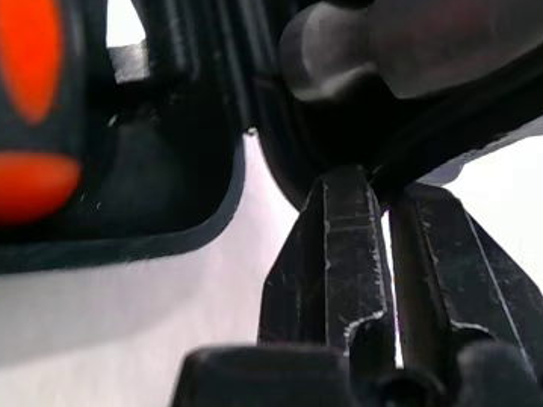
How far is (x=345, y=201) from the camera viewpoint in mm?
93

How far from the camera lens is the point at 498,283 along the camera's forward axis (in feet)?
0.230

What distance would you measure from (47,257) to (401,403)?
2.34 inches

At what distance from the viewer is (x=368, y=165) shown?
0.116 metres

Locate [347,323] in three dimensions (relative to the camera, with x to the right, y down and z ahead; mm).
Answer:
(8, 13, 64)

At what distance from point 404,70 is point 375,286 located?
0.164ft

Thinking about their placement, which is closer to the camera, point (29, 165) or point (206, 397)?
point (206, 397)

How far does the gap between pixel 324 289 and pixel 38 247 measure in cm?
5.0

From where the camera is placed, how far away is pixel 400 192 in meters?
0.105

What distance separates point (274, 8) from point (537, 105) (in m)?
0.084

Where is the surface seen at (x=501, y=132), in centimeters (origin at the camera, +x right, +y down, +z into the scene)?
(3.5, -1.1, 8.6)

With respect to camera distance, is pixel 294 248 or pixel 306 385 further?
pixel 294 248

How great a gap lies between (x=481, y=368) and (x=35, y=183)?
7.0 centimetres

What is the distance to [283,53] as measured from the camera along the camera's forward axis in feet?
0.443

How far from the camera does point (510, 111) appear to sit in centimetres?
8.3

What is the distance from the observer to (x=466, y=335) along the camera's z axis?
0.064 meters

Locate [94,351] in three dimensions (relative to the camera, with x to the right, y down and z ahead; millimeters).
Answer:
(-42, 36, 150)

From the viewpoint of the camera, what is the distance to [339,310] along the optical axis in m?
0.065

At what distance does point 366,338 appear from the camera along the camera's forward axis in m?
0.065
